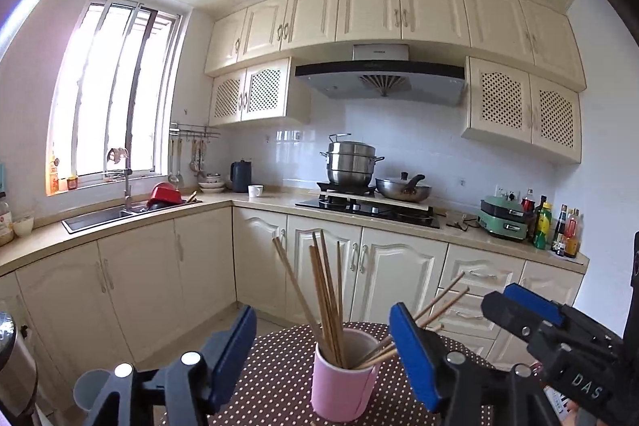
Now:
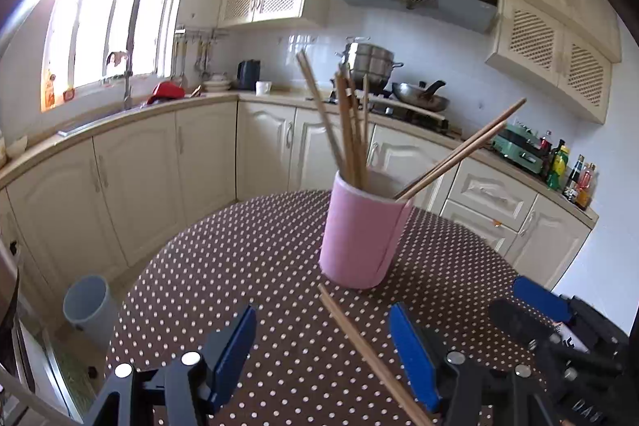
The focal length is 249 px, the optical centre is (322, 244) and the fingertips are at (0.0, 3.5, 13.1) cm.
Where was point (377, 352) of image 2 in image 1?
out of view
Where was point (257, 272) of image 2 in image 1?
[261, 412]
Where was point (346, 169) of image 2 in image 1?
[325, 341]
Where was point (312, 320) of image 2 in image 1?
out of view
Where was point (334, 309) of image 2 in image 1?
out of view
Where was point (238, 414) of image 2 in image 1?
out of view
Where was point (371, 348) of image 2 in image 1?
out of view
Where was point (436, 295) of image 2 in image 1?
[412, 416]
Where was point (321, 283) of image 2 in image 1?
[313, 420]
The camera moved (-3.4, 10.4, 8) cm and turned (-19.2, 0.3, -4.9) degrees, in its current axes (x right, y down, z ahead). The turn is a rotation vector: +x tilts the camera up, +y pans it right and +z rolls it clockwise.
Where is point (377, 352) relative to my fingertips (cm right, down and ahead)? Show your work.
Same point in image 1: out of view, so can't triangulate
Depth ≈ 24.2 cm
Right of the camera ≈ 5.9 cm
Down from the camera ≈ 11.5 cm
From the fingertips = (right, down, depth) - fingertips = (5.9, 11.5, 24.2) - (0.0, 3.5, 13.1) = (5.9, 8.0, 11.1) cm
Would the fingertips close on that exact spot? no
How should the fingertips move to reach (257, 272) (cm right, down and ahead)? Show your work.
Same point in image 1: (261, 412)
Lens distortion: too large to triangulate
Depth ≈ 30.8 cm
Right of the camera ≈ -8.2 cm
Down from the camera ≈ 3.6 cm
From the fingertips = (right, down, depth) - fingertips = (-8.2, 3.6, 30.8) - (0.0, 3.5, 13.1) = (-8.2, 0.1, 17.7) cm
Would the fingertips close on that exact spot? no
